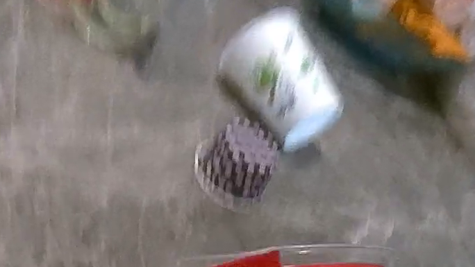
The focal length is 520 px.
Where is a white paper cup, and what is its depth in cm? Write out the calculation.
Location: (269, 64)
Endpoints: (250, 108), (315, 52)
Size in pixels = sqrt((315 - 250)**2 + (108 - 52)**2) = 86 px
Actual size ~ 6.1 cm
Distance from the camera = focal length * actual size / size in pixels = 520 * 6.1 / 86 = 36.9 cm
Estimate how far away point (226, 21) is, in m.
0.468
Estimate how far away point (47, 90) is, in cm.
27.5
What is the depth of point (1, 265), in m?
0.193
